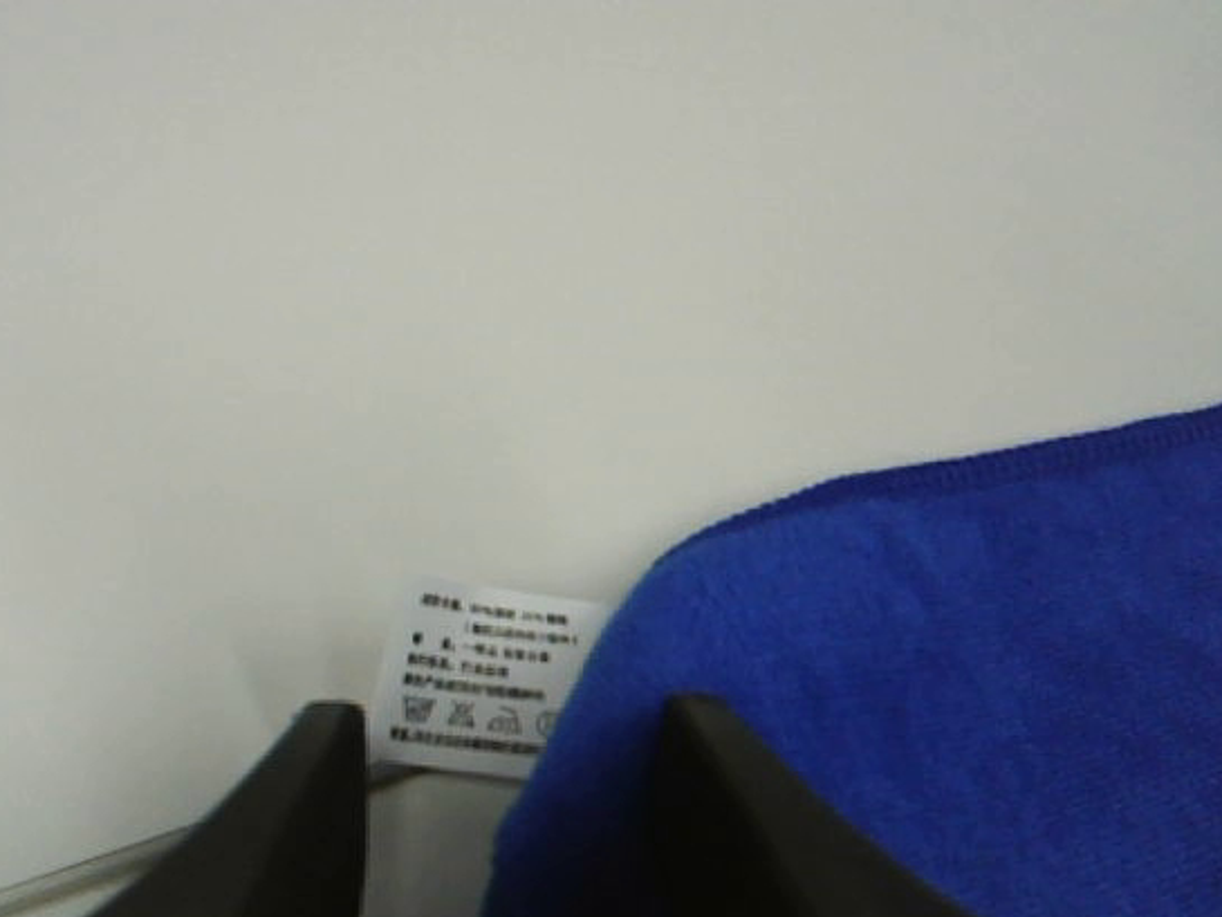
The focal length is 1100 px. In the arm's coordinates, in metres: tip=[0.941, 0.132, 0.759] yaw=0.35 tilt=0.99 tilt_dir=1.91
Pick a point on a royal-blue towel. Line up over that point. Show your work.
Royal-blue towel: at (976, 644)
Where the gripper would land: (495, 870)
Error right in the picture ≈ 0.072 m
Error up in the picture ≈ 0.034 m
Picture right, in the arm's axes = (cos(yaw), sin(yaw)) = (cos(0.35), sin(0.35)) = (0.939, 0.343)
Picture up, in the arm's axes = (-sin(yaw), cos(yaw)) = (-0.343, 0.939)
Move = error right * picture right + error up * picture up = 0.072 * (0.939, 0.343) + 0.034 * (-0.343, 0.939) = (0.056, 0.057) m
Goal = tip + move = (0.941, 0.132) + (0.056, 0.057) = (0.997, 0.189) m
Length of the move = sqrt(0.056^2 + 0.057^2) = 0.080 m
Lined up before the move (within 0.02 m)? 0.080 >= 0.02, so no
